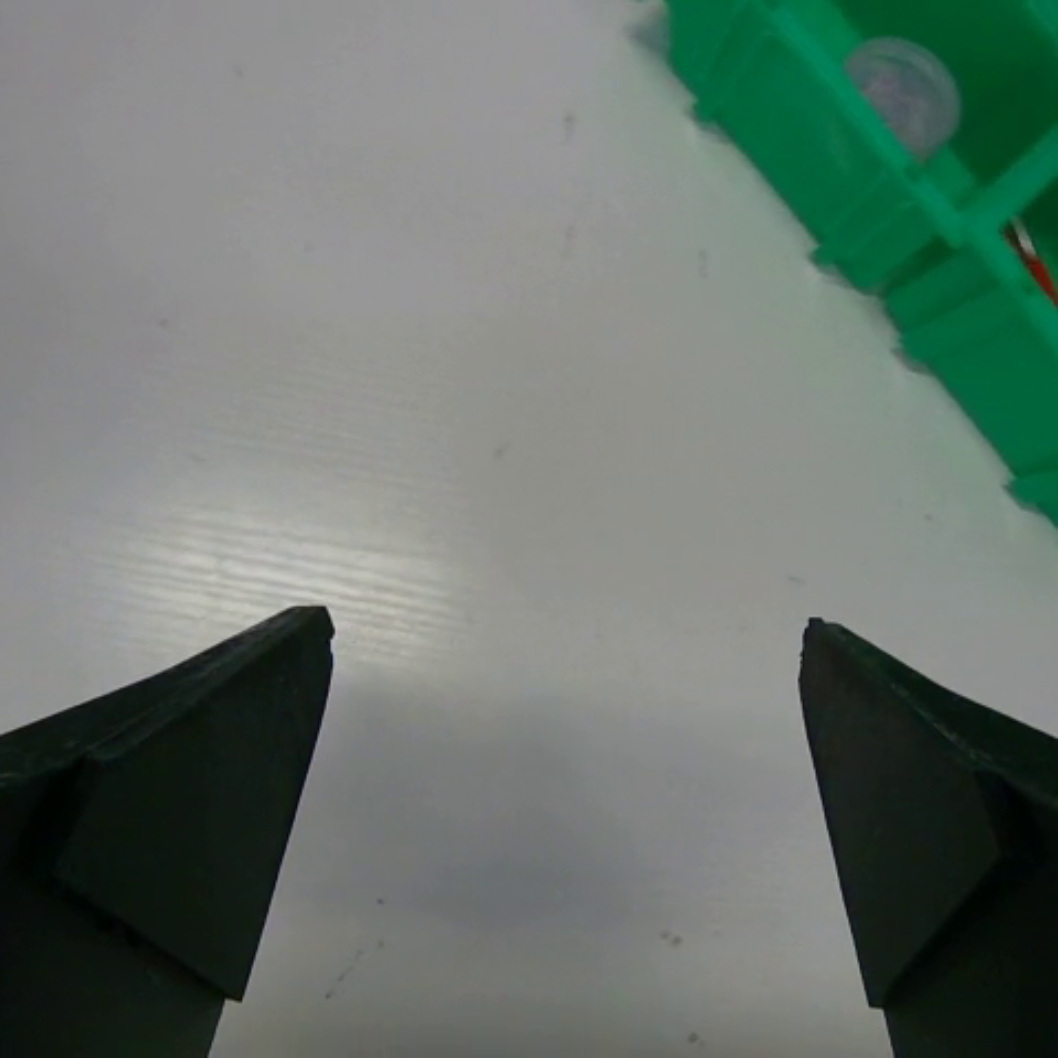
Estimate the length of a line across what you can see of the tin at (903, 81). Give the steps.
Physical size ≈ 5.7 cm
Opposite edges: (869, 40), (951, 138)
Apparent size = √((951 - 869)² + (138 - 40)²) = 128 px
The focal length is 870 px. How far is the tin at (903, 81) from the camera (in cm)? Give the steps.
Distance from the camera = focal length × physical size / apparent size = 870 × 5.7 / 128 = 38.7 cm
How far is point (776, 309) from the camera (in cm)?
40.6
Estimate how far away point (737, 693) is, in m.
0.374
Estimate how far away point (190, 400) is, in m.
0.336
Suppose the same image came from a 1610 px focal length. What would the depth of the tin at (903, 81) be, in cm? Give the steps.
Distance from the camera = focal length × physical size / apparent size = 1610 × 5.7 / 128 = 71.7 cm
